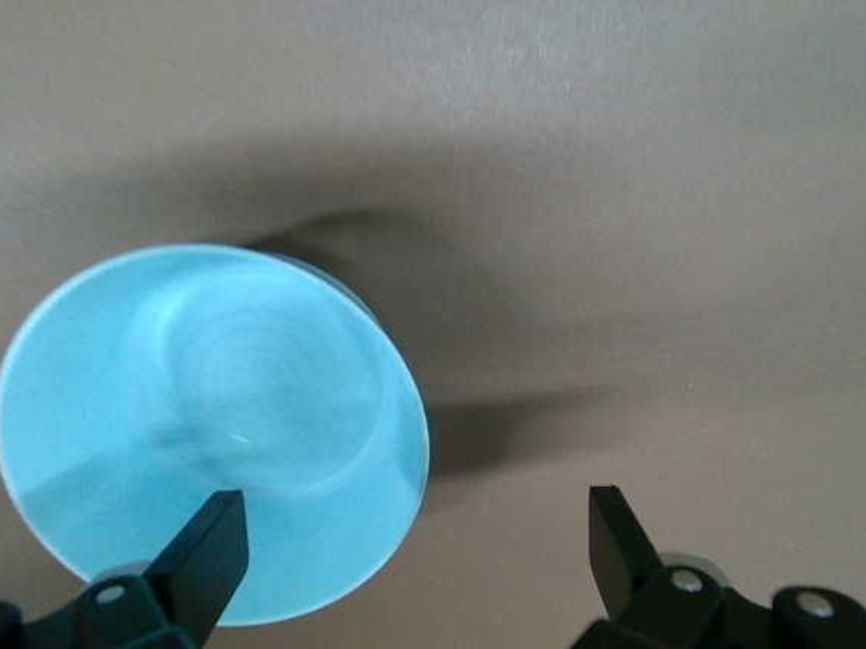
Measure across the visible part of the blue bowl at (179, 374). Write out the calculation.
Real size ≈ 12.4 cm
Edge pixels: (5, 359), (421, 496)
Size in the image = √((421 − 5)² + (496 − 359)²) = 438 px
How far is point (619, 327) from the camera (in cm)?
21.0
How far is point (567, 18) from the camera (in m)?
0.183
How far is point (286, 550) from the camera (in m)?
0.205
